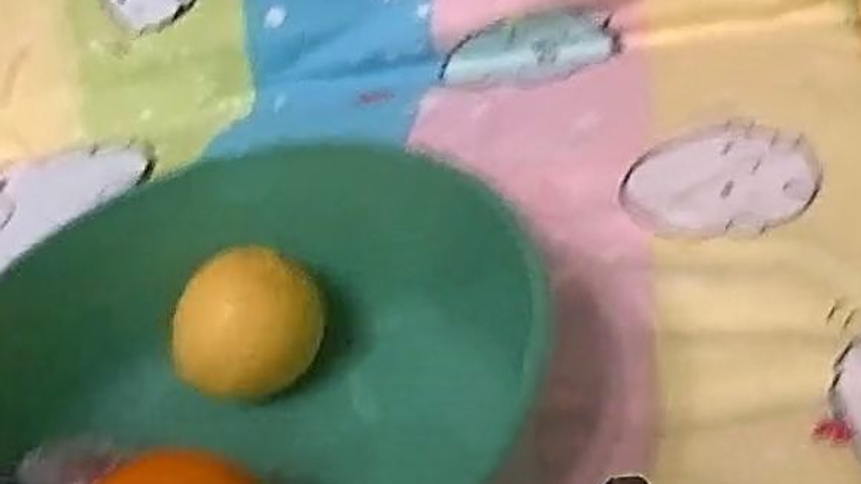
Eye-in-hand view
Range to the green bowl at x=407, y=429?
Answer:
30.9 centimeters.
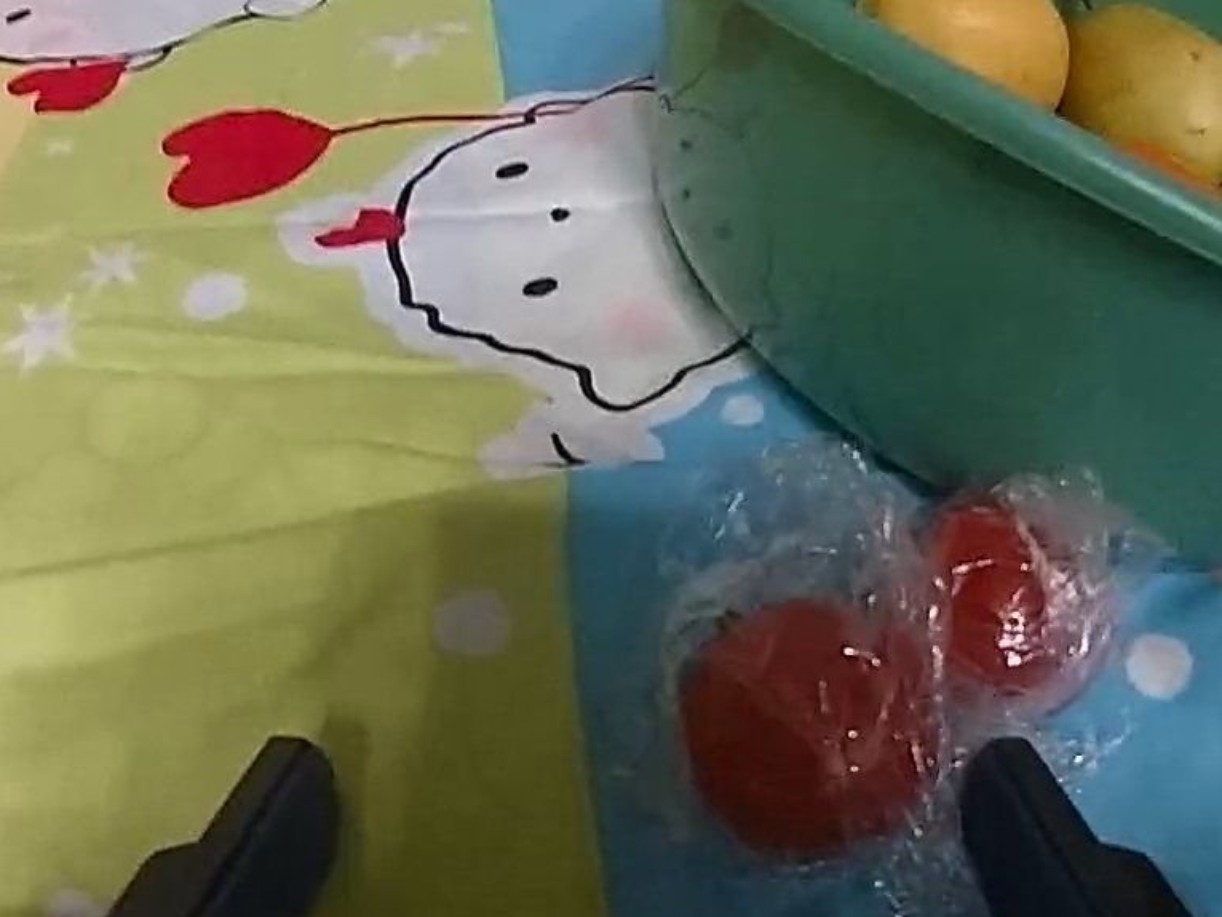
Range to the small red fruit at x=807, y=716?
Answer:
11.1 centimeters.
